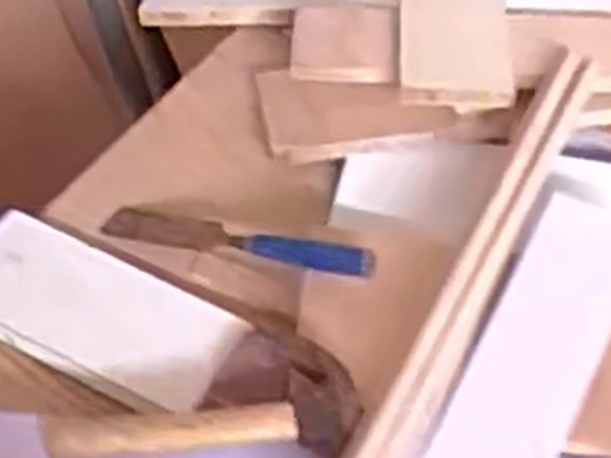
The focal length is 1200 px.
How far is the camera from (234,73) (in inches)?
46.38

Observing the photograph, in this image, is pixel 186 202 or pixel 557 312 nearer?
pixel 557 312

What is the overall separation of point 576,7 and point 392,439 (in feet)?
1.866

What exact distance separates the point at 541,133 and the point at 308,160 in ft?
0.698

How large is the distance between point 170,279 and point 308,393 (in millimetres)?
195

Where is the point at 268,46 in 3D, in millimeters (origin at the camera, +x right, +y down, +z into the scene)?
(-37, -183, 1215)

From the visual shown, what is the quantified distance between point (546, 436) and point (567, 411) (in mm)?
23

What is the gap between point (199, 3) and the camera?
1.225m

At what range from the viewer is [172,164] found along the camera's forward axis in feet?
3.779

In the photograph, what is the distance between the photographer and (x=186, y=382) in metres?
0.888

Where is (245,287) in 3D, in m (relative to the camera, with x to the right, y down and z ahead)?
(-0.050, 0.049, 0.994)

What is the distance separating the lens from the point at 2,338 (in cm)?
90.2

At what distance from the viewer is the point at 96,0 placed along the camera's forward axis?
192.9 centimetres

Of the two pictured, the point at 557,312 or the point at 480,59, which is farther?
the point at 480,59

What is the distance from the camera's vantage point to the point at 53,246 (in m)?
0.966

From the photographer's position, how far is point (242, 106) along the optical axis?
115.3 cm

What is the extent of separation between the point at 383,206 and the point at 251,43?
252mm

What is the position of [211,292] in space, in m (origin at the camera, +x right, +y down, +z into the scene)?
(-0.077, 0.053, 0.993)

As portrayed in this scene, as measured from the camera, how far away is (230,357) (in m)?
0.893

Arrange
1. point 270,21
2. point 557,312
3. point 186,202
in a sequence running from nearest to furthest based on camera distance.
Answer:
point 557,312
point 186,202
point 270,21

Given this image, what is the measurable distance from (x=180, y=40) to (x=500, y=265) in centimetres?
113.9

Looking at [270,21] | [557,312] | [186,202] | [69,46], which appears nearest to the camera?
[557,312]

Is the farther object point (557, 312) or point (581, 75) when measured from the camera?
point (581, 75)
